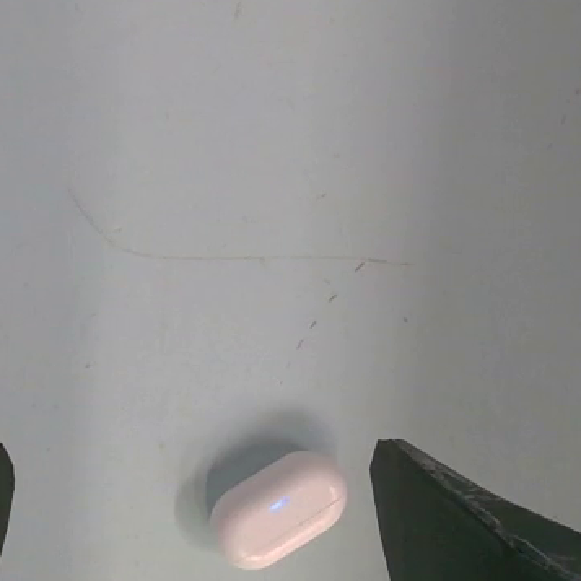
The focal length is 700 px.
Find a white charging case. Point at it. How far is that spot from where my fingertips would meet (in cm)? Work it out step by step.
Where the fingertips would meet: pixel (189, 456), depth: about 14.9 cm
White charging case: pixel (285, 505), depth: about 31.3 cm
Ahead = object depth - fingertip depth = 31.3 - 14.9 = 16.4 cm
Right of the fingertips: about 4.1 cm
Down from the fingertips: about 4.3 cm
Total distance = sqrt(ahead^2 + right^2 + down^2) = sqrt(16.4^2 + 4.1^2 + 4.3^2) = 17.4 cm
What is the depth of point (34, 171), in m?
0.301
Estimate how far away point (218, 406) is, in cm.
32.8
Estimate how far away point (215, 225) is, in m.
0.318
